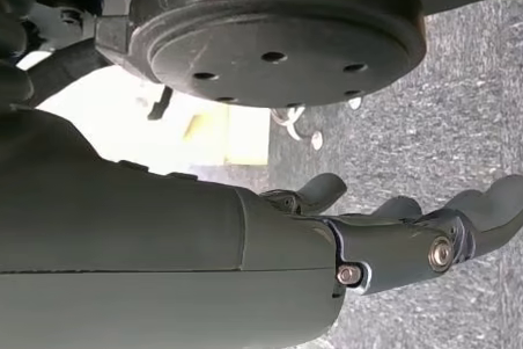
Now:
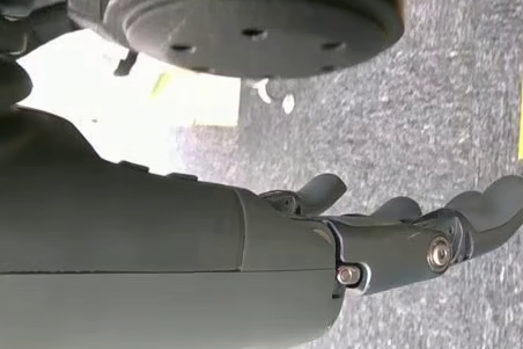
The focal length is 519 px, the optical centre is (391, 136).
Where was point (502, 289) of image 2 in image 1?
out of view
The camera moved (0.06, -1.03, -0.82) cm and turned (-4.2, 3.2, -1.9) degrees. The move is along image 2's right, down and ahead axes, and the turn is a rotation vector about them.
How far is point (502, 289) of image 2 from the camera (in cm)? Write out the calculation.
Match in image 1: out of view, so can't triangulate
Depth by eye ≈ 76.1 cm
